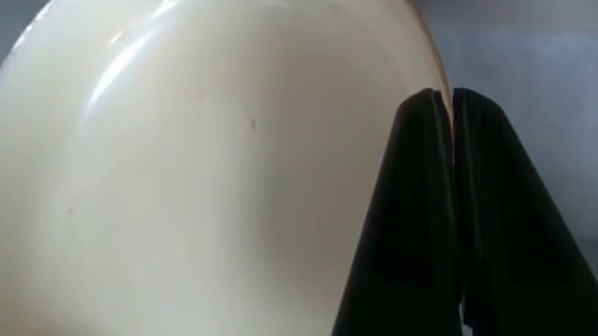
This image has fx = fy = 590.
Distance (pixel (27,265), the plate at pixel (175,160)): 5.5cm
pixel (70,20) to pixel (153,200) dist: 6.4cm
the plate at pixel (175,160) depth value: 20.3cm
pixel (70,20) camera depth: 20.3cm
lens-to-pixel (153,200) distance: 20.5cm
